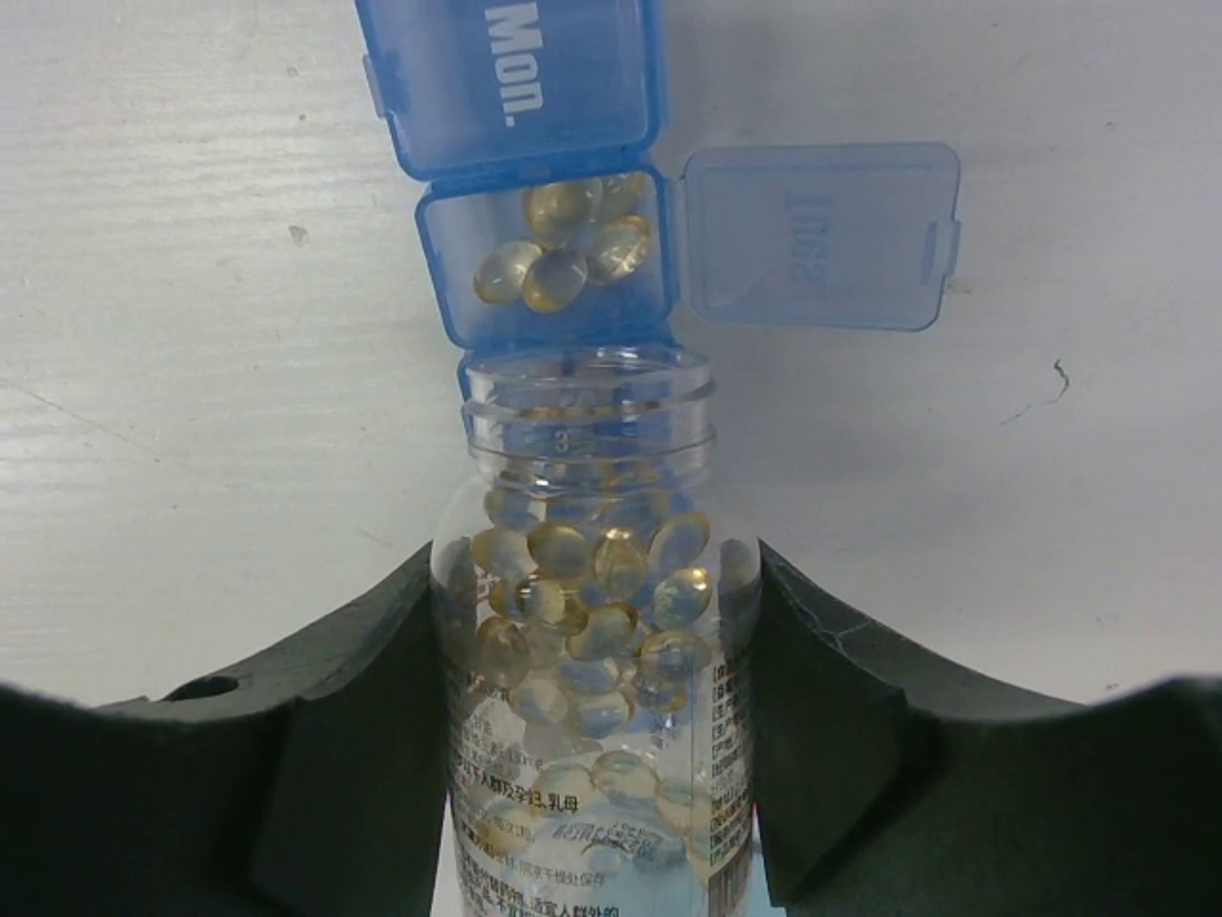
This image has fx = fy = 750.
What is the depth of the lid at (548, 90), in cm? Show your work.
True size ~ 4.0 cm
Edge pixels: (373, 90), (663, 90)
Size in the image = 663 - 373 = 290 px
Depth = focal length * true size / size in the image = 750 * 4.0 / 290 = 10.3 cm
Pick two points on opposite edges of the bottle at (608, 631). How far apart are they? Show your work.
True size ~ 4.7 cm
Edge pixels: (438, 631), (751, 631)
Size in the image = 751 - 438 = 313 px
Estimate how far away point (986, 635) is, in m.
0.21
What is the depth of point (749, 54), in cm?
12.1
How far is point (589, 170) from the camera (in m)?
0.11
